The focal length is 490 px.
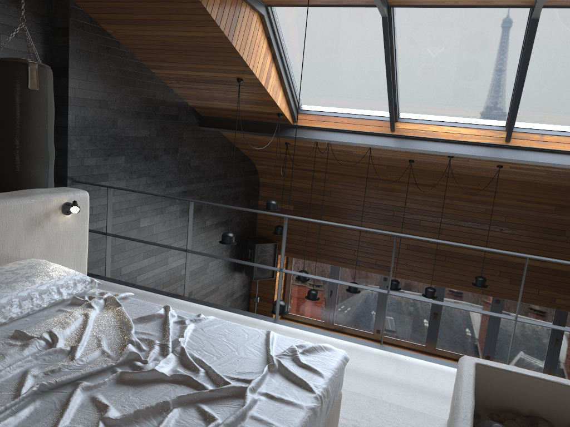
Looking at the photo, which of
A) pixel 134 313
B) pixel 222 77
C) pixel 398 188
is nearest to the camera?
pixel 134 313

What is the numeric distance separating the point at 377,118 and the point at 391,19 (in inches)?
59.2

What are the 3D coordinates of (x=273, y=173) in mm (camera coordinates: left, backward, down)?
(217, -8938, -712)

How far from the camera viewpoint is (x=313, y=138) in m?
6.38

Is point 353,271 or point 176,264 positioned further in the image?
point 353,271

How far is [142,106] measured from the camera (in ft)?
19.0

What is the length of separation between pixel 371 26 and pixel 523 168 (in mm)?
2716

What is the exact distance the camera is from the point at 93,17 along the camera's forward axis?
4850 mm

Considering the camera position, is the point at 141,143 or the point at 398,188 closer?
the point at 141,143

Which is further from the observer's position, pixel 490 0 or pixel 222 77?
pixel 222 77

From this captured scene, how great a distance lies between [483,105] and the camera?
556 centimetres

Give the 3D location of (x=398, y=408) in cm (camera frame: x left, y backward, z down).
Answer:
(-62, -269, 107)

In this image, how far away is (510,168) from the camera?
6309mm

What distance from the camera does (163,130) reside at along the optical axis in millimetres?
6229

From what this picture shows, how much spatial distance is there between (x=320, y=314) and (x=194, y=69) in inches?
226

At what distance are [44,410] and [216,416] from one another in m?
0.59

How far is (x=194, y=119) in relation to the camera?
6.84 metres

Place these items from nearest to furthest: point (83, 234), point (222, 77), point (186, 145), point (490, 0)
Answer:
point (83, 234) → point (490, 0) → point (222, 77) → point (186, 145)

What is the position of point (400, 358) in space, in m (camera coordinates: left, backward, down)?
(-0.88, -3.75, 1.11)

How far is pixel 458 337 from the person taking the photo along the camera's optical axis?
8713mm

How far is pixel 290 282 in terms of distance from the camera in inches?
385

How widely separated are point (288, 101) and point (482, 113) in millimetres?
2303

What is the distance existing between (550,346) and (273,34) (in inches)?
265
